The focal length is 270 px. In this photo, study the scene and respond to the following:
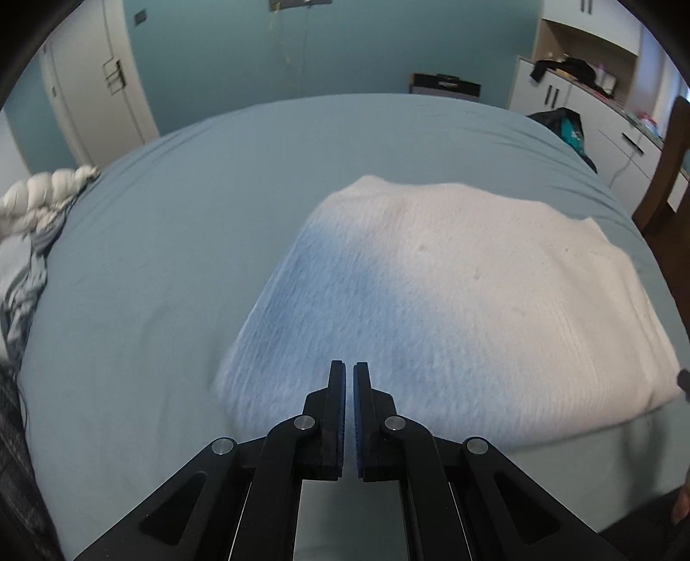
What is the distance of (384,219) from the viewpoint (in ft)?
0.85

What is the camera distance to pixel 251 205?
1.085 ft

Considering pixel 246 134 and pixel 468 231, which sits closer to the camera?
pixel 468 231

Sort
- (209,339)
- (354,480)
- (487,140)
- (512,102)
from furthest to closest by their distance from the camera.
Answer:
(512,102)
(487,140)
(209,339)
(354,480)

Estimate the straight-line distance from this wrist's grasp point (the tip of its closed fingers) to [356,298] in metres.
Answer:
0.08

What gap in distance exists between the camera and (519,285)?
215 mm

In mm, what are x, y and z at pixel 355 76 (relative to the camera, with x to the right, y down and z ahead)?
(29, -1302, 1152)

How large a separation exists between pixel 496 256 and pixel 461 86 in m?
1.61

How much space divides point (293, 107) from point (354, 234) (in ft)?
1.77

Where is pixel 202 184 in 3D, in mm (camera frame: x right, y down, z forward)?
(-260, -197, 376)

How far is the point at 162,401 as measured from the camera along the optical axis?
0.19m

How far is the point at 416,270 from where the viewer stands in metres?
0.23

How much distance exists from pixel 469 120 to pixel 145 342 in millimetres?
766

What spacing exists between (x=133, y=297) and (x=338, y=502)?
0.34 metres

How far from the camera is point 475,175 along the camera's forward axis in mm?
352

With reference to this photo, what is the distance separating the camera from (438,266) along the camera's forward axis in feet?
0.75

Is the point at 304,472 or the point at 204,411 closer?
the point at 304,472

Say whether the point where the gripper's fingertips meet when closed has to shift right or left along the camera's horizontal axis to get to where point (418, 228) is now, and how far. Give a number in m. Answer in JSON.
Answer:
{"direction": "right", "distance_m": 0.068}

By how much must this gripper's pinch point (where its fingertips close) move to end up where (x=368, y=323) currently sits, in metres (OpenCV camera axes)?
(0.014, -0.015, 0.066)

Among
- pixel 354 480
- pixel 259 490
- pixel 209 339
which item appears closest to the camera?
pixel 259 490

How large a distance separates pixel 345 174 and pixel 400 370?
0.29 meters

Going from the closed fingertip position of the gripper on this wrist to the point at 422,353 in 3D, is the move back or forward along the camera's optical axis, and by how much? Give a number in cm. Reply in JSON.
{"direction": "forward", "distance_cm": 5.4}

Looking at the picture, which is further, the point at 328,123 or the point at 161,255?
the point at 328,123

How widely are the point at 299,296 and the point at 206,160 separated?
0.43 m

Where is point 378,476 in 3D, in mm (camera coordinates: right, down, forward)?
(8, 55, 67)

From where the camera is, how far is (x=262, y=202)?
0.33 meters

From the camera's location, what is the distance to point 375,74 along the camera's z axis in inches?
45.10
